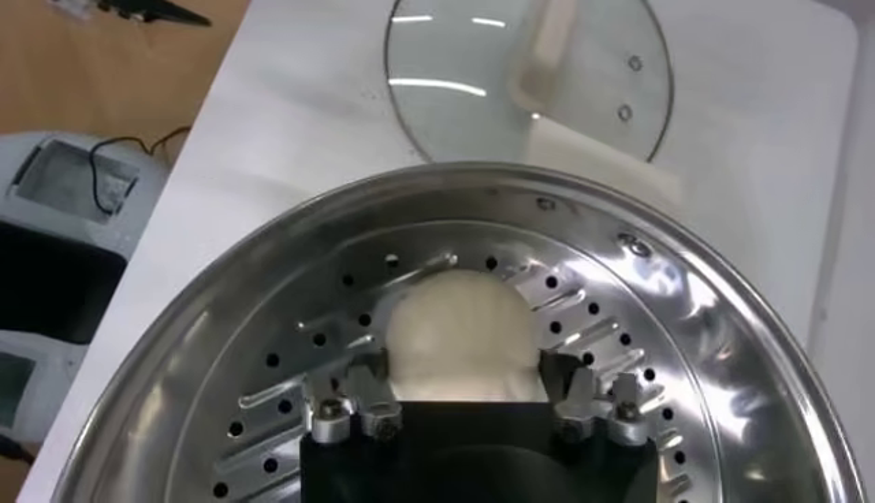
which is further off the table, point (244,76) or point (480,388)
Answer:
Point (480,388)
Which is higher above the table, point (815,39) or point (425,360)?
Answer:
Point (425,360)
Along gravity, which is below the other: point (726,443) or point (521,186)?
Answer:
Point (726,443)
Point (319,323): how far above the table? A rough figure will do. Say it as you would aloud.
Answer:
One hundred fifty-seven millimetres
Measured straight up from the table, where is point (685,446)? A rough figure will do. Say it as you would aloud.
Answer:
One hundred fifty-seven millimetres
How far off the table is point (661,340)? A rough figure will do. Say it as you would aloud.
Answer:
One hundred sixty-two millimetres
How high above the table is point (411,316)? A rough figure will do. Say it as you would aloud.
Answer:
Two hundred millimetres
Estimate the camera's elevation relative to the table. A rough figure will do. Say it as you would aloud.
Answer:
Three hundred ninety-four millimetres
